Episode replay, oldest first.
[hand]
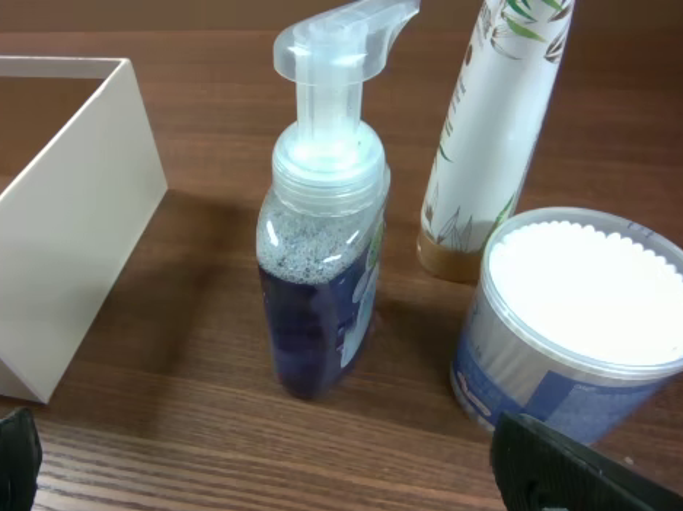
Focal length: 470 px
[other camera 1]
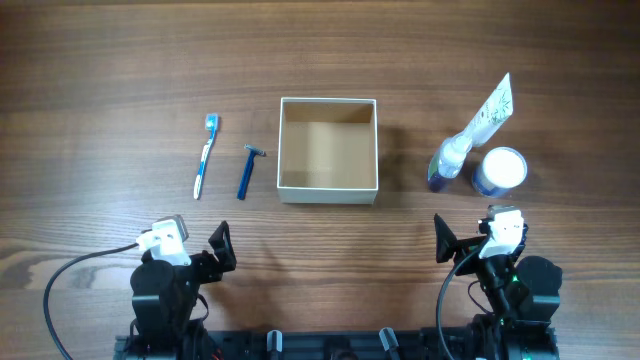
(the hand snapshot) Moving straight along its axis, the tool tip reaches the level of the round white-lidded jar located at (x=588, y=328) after 6.9 cm.
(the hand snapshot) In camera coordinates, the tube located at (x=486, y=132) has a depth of 21.1 cm.
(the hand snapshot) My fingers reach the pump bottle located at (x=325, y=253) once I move 1.6 cm right, 0.3 cm up and 8.3 cm forward.
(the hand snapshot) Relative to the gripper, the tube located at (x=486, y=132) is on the right.
